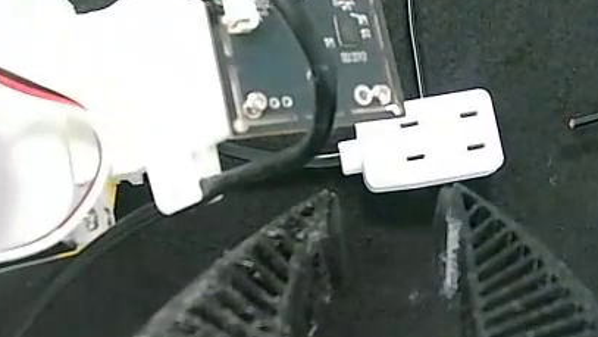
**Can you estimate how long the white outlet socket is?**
0.057 metres

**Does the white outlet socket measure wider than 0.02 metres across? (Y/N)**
Y

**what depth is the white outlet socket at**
0.236 metres

